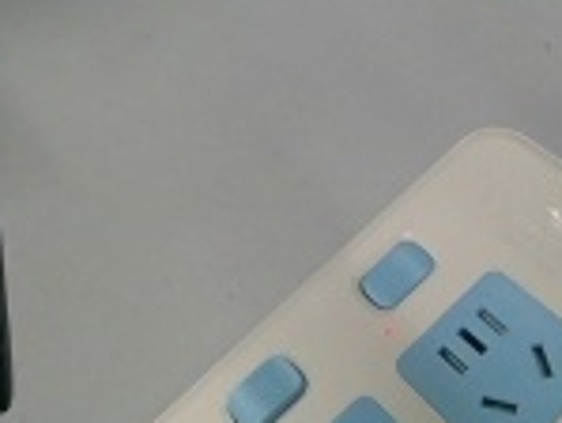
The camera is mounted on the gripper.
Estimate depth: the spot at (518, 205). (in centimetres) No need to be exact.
Close to 20 cm.

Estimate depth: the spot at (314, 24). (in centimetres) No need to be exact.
Close to 29 cm.

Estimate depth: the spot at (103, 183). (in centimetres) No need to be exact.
Close to 28 cm.

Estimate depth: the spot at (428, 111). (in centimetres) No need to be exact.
Close to 26 cm.

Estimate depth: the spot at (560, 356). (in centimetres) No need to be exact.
Close to 18 cm.

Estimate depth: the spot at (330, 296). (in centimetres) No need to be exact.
Close to 20 cm.

